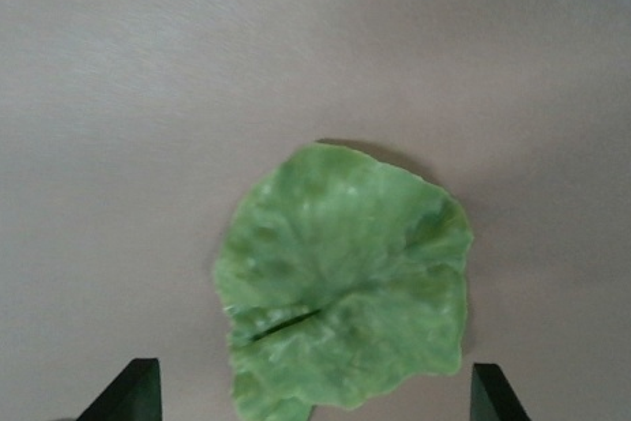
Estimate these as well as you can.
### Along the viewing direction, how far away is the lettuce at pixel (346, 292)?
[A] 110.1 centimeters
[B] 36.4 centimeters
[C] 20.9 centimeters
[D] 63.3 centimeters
C

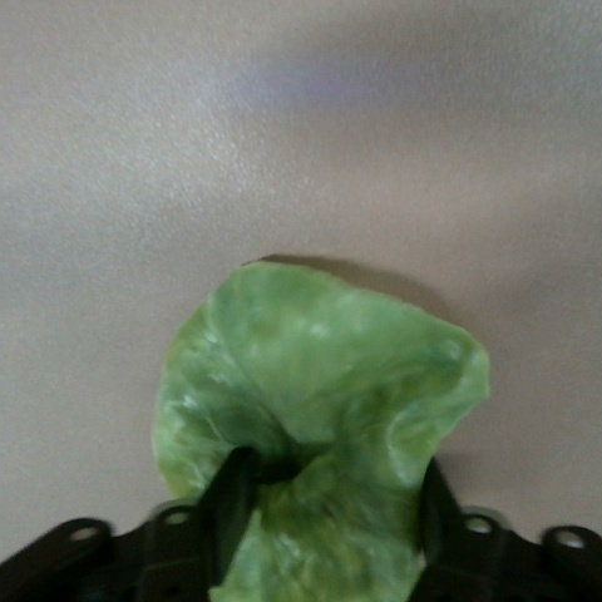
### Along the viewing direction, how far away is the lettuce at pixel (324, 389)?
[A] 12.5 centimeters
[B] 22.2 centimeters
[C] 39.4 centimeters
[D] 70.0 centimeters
A

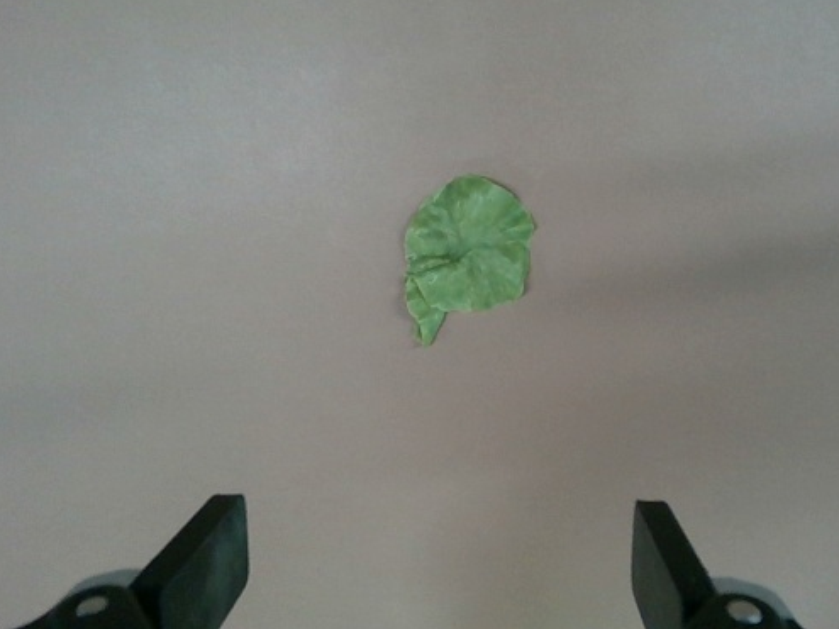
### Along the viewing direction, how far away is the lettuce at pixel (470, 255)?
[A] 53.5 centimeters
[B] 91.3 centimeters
A

